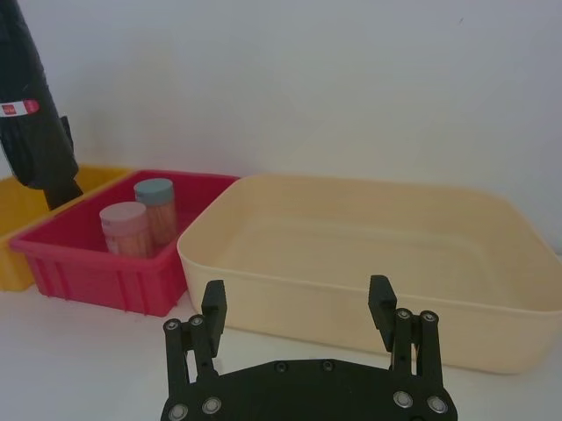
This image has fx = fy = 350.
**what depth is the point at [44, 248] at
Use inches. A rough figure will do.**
13 in

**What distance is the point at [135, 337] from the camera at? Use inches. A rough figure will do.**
13 in

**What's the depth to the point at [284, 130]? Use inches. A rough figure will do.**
20 in

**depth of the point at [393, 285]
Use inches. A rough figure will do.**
16 in

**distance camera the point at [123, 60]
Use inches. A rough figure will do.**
20 in

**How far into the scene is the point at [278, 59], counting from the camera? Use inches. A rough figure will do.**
18 in

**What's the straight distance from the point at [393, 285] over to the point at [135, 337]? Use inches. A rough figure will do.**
11 in

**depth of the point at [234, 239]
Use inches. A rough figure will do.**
18 in

